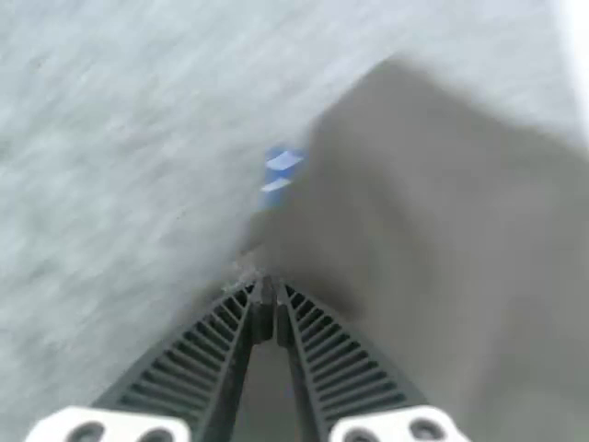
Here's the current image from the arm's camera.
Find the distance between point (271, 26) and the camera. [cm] roughly 26.0 cm
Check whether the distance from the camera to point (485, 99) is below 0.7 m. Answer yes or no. yes
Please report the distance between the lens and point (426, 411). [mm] roughly 77 mm
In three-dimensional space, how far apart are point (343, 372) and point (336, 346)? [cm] roughly 0.9 cm
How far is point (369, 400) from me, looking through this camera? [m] roughly 0.083 m
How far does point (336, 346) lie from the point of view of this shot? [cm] roughly 10.0 cm
